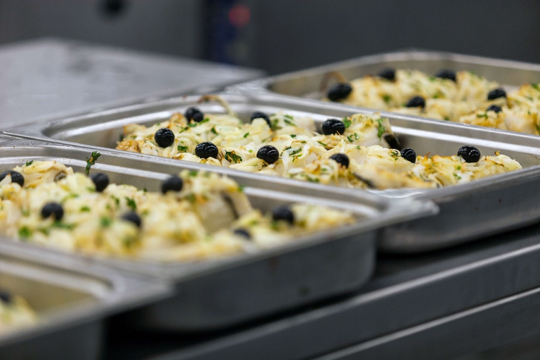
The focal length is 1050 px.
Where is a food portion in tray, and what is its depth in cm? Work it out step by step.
Location: (308, 150)
Endpoints: (125, 131), (516, 169)
Apparent span = √((516 - 125)² + (169 - 131)²) = 393 px
True span ≈ 38.0 cm
Depth = focal length · true span / apparent span = 1050 · 38.0 / 393 = 101.5 cm
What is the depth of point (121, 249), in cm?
77.9
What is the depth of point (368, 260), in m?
0.821
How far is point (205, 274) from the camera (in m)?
0.746
